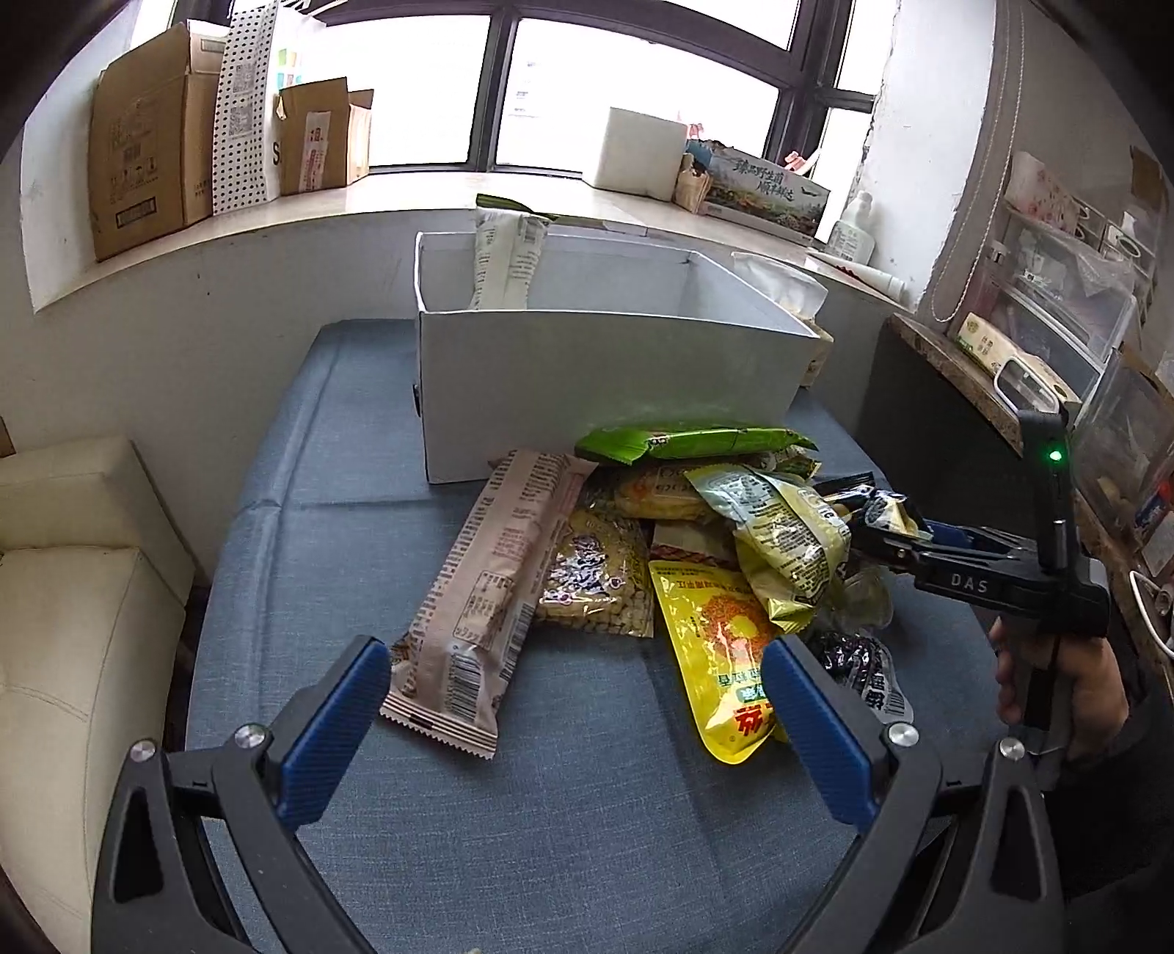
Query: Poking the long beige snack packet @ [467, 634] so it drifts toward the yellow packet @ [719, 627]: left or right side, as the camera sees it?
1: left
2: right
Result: 1
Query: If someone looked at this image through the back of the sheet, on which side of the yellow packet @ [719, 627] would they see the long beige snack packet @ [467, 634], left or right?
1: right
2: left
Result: 1
